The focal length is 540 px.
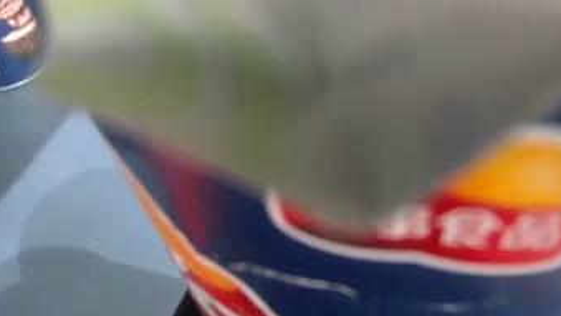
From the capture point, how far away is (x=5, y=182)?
287 mm

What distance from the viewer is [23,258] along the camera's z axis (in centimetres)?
26.5

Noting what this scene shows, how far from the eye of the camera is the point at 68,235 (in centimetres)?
27.5

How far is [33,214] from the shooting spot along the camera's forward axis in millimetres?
279

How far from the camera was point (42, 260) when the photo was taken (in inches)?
10.45

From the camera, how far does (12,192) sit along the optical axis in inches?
11.17

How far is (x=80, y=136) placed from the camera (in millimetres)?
308

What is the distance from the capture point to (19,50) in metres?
0.30

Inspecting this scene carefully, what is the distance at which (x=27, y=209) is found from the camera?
0.28m

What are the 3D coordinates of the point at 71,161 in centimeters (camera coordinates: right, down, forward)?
(-10.9, 0.2, 29.9)
